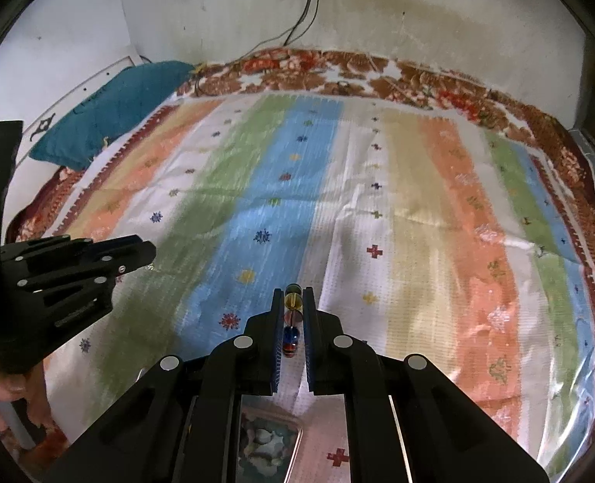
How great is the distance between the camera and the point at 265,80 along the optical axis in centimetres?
62.9

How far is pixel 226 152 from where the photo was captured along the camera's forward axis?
0.42 m

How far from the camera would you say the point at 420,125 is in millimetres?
457

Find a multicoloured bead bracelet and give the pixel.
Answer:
(292, 319)

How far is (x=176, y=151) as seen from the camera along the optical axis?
44.2cm

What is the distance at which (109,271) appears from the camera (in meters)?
0.11

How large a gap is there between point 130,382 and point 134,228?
0.785ft

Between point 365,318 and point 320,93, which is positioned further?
point 320,93

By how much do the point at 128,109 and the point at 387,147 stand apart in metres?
0.77

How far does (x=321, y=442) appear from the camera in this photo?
15.7 centimetres

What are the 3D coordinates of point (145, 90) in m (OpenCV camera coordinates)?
(-0.528, -0.525, 0.576)

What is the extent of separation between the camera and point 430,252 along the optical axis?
26.5 cm

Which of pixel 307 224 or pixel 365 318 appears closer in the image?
pixel 365 318

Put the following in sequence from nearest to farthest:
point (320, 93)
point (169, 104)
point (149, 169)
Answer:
point (149, 169)
point (320, 93)
point (169, 104)

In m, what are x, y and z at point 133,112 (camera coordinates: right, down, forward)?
(-0.537, -0.422, 0.553)

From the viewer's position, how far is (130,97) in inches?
21.24

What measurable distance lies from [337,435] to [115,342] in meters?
0.27

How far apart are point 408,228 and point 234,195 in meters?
0.26
